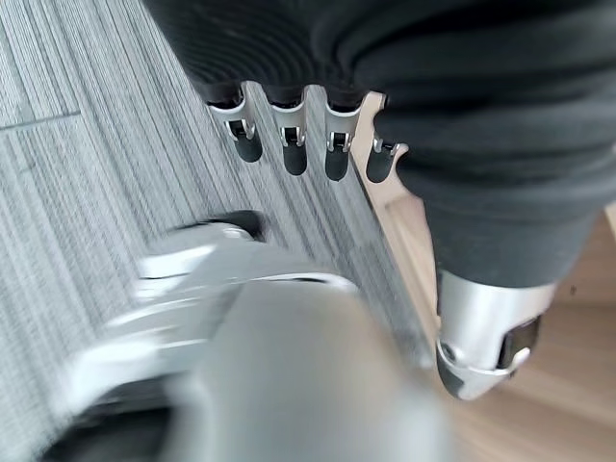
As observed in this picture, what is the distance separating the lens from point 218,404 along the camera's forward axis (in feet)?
0.314

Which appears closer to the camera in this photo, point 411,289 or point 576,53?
point 576,53

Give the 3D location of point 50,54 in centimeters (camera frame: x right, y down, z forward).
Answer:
(-49.5, -36.2, 55.8)

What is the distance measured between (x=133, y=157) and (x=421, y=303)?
2.245 ft

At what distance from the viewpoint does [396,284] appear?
73.4cm

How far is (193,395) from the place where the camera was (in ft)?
0.325

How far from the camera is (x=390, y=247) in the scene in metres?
0.741

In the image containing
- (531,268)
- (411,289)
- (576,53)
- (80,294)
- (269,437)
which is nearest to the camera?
(576,53)

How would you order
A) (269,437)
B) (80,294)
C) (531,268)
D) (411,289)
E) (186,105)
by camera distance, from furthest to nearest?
(411,289)
(186,105)
(80,294)
(269,437)
(531,268)

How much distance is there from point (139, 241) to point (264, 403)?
56.8 cm

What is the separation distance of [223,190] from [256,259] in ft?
1.463

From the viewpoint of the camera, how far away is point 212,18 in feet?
0.207

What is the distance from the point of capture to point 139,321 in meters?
0.177

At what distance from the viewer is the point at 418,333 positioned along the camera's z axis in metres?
0.733

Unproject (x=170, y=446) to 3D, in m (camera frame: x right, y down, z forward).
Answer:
(-0.041, 0.056, 0.086)

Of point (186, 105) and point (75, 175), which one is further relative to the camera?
point (186, 105)

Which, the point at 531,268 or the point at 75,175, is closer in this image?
the point at 531,268

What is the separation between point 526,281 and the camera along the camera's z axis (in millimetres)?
63

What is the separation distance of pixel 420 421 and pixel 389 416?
0.050 feet

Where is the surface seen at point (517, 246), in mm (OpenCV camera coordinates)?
(39, 0, 59)

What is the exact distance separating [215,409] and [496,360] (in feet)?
0.270

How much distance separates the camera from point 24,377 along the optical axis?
48.6cm

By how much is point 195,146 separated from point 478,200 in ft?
2.171
